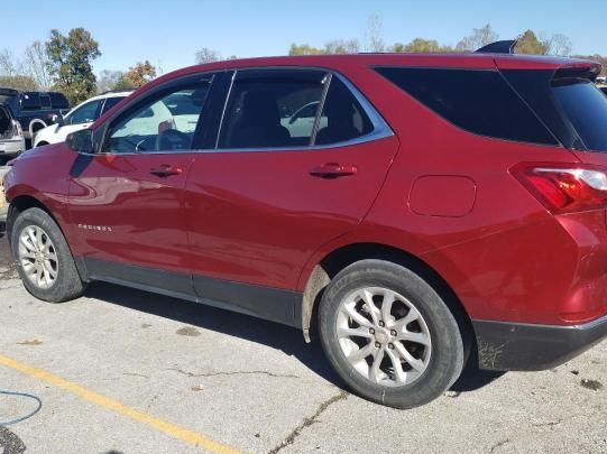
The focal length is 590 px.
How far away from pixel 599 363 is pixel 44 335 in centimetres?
380

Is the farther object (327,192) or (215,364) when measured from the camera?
(215,364)

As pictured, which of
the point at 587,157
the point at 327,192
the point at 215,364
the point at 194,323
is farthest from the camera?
the point at 194,323

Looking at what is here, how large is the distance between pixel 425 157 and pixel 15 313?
3.66 m

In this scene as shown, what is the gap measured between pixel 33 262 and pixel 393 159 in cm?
351

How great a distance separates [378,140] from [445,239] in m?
0.64

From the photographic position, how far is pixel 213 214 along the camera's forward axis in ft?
11.8

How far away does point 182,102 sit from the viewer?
402 centimetres

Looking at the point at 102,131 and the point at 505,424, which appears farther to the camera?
the point at 102,131

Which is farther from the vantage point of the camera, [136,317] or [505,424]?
[136,317]

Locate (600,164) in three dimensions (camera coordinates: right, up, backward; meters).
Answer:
(1.33, 0.28, -2.66)

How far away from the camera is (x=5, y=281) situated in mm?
5719

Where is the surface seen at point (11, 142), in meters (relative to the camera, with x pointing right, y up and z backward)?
(-7.51, 2.16, -15.23)

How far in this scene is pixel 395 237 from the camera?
2.90m

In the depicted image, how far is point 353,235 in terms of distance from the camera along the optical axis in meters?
3.05

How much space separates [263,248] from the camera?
343cm

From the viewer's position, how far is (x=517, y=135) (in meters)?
2.72

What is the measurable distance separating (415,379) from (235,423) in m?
0.97

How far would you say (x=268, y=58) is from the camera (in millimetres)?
3678

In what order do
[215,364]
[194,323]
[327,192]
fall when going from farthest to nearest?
[194,323] → [215,364] → [327,192]

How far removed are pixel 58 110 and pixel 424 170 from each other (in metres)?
20.6

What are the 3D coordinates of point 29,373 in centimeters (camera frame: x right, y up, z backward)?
(-171, -92, -366)

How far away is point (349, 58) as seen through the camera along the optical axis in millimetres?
3311
